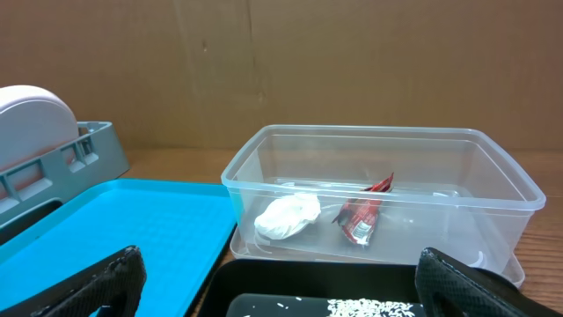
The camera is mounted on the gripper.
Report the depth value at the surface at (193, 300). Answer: 11.4 inches
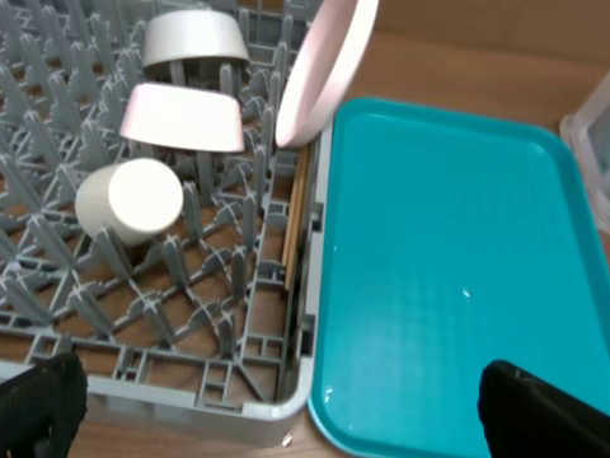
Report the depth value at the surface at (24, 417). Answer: 2.8 inches
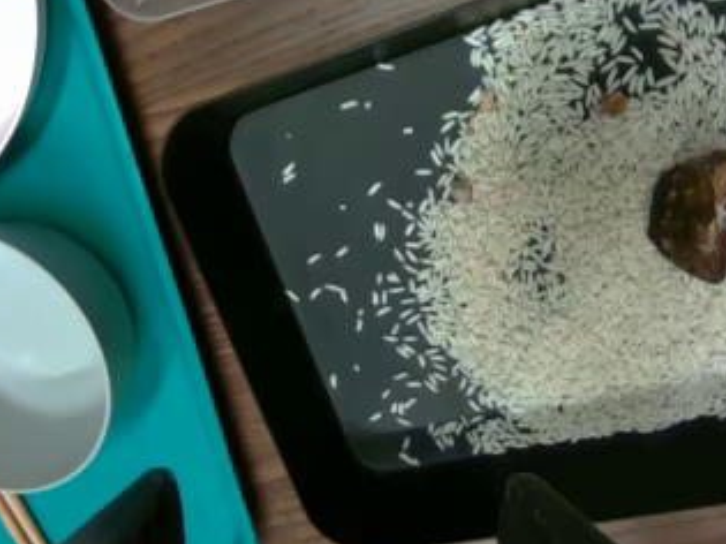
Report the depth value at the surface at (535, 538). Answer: 3.2 inches
